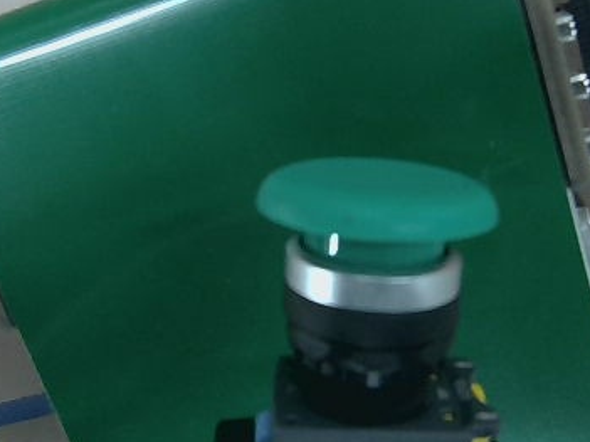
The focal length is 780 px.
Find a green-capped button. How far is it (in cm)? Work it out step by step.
Position in the image: (375, 215)
Endpoints: (264, 215), (496, 215)
Span in the image = 496 − 264 = 232 px
True span ≈ 4.3 cm
Depth = focal length × true span / span in the image = 780 × 4.3 / 232 = 14.5 cm
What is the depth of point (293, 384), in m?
0.143
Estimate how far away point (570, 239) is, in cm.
18.4
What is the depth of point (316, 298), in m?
0.137
